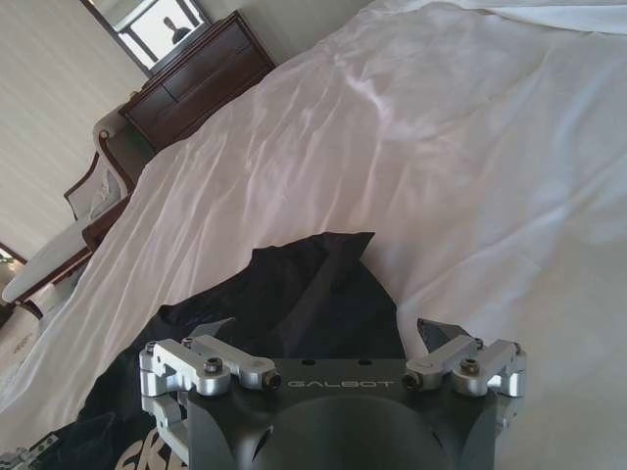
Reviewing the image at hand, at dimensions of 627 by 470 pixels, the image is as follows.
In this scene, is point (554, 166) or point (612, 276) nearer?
point (612, 276)

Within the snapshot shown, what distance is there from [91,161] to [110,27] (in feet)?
3.888

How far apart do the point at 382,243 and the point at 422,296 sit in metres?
0.090

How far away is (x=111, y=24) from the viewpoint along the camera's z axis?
116.65 inches

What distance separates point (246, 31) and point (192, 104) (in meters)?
0.663

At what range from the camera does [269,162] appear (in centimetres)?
73.5

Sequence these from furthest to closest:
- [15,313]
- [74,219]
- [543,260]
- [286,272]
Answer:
[15,313] > [74,219] > [286,272] > [543,260]

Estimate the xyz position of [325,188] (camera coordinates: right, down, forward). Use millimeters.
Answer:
(23, -71, 543)

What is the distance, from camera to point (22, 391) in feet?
2.068

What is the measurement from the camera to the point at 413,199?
414 millimetres

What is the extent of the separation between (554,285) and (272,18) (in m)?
3.420

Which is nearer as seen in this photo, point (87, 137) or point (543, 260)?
point (543, 260)

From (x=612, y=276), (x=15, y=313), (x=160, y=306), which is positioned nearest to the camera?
(x=612, y=276)

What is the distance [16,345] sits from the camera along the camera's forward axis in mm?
3353

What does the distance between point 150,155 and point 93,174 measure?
0.594m

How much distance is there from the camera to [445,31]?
0.661 metres

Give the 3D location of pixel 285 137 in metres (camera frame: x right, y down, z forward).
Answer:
(-0.049, -0.209, 0.794)

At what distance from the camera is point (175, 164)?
52.15 inches

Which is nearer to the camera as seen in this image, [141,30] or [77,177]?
[141,30]

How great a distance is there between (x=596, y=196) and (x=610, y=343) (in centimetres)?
12.0

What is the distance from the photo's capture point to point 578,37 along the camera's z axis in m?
0.429

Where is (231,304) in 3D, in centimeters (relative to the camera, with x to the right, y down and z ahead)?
(-9.3, 7.9, 46.4)

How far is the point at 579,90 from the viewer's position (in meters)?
0.361
